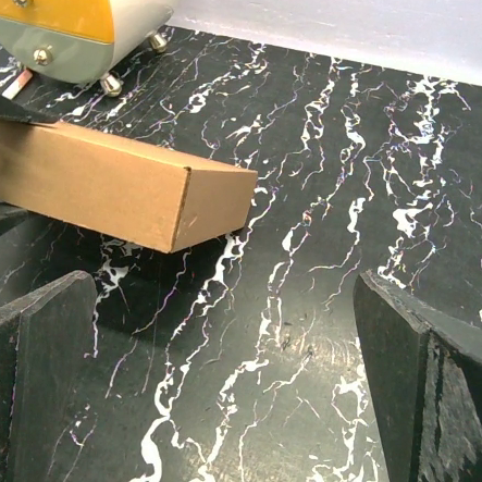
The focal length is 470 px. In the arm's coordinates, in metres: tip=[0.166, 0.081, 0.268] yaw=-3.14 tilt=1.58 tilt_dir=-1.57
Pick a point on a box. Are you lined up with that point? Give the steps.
Box: at (162, 198)
Spot straight below the gripper: (244, 479)
Offset right in the image: about -0.053 m
Offset up in the image: about 0.147 m
Image right, in the arm's axes = (cos(yaw), sin(yaw)) = (cos(-3.14), sin(-3.14)) = (-1.000, -0.002)
Image up, in the arm's axes = (-sin(yaw), cos(yaw)) = (0.002, -1.000)
Move = offset right * image right + offset up * image up = -0.053 * (-1.000, -0.002) + 0.147 * (0.002, -1.000) = (0.053, -0.147) m
Goal = tip + move = (0.166, 0.081) + (0.053, -0.147) = (0.219, -0.066) m
Distance to move = sqrt(0.053^2 + (-0.147)^2) = 0.156 m
Lined up (within 0.02 m)? 0.156 >= 0.02, so no
